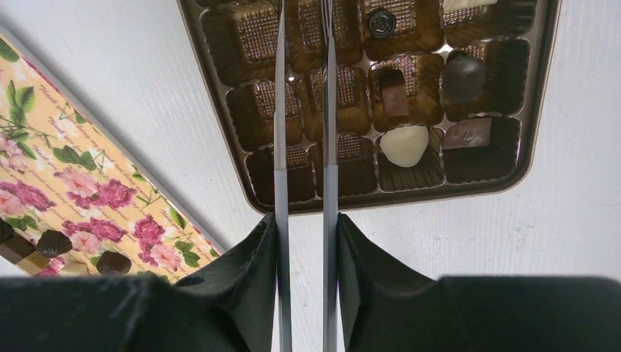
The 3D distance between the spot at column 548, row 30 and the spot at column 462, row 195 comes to 0.100 m.
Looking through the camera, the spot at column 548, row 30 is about 0.156 m away.
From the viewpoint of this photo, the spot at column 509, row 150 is 0.201 m away.
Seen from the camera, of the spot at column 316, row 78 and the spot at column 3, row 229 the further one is the spot at column 3, row 229.
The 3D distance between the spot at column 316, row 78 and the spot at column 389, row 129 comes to 0.063 m.
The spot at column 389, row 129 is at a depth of 0.198 m.
